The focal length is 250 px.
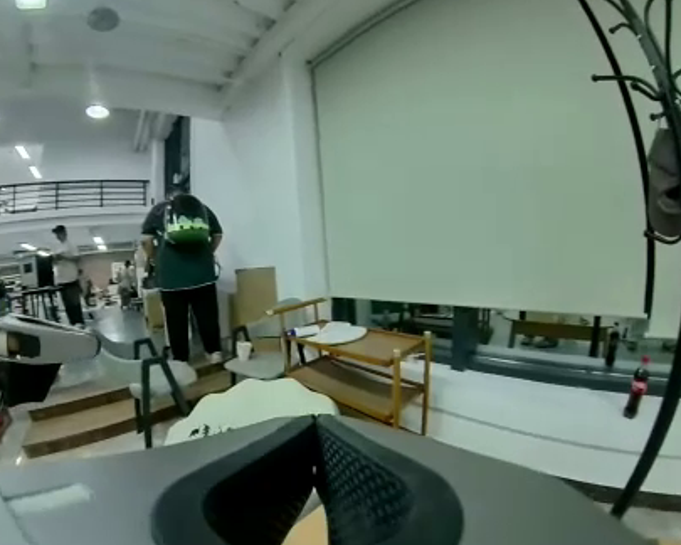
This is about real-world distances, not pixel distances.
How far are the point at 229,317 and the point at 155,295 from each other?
142.8 cm

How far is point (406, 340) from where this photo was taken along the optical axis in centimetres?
103.2

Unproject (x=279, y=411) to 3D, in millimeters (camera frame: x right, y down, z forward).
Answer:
(-264, 626, 1024)

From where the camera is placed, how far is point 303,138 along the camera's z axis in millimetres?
1717

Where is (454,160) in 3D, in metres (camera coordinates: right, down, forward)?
(0.578, -0.560, 1.187)

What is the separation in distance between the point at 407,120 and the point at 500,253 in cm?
87.3

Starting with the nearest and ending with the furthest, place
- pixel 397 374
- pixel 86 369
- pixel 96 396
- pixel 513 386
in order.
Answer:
pixel 397 374, pixel 513 386, pixel 96 396, pixel 86 369

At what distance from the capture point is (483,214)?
44.39 inches

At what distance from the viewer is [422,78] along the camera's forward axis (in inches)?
48.20

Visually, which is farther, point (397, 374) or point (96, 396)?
point (96, 396)

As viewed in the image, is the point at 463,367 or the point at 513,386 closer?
the point at 513,386

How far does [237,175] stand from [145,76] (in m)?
1.42

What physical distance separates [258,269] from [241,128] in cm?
139.5

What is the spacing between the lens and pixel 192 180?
3.22 m

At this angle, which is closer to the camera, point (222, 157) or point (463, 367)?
point (463, 367)

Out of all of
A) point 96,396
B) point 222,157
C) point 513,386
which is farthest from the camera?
point 222,157

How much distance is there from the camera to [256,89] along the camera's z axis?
6.397ft

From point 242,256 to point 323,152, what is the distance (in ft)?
3.98

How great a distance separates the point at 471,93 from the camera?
1071 millimetres

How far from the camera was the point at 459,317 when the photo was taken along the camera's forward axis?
1.28 meters

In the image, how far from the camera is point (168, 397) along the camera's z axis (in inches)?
60.39

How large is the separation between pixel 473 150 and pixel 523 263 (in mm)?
576

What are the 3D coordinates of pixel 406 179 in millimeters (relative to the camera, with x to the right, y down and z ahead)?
(372, -523, 1382)
